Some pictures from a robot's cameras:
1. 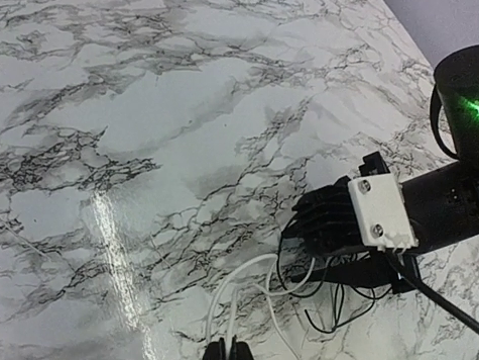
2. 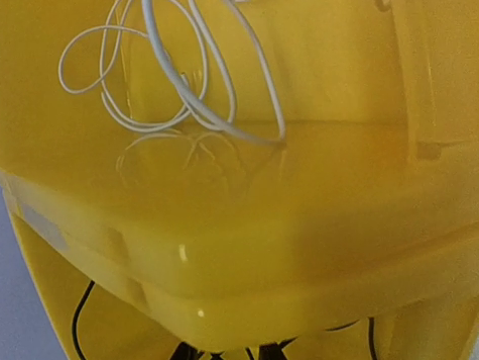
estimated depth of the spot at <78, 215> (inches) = 2.4
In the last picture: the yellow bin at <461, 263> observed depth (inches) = 1.9
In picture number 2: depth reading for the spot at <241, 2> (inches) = 4.3
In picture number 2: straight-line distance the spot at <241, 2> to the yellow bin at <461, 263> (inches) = 4.1
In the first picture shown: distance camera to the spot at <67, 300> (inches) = 8.2
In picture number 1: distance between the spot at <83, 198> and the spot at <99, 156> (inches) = 1.5
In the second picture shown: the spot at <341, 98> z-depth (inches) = 3.8
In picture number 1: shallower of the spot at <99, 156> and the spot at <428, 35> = spot at <99, 156>
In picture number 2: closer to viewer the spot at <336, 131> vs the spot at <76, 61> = spot at <336, 131>
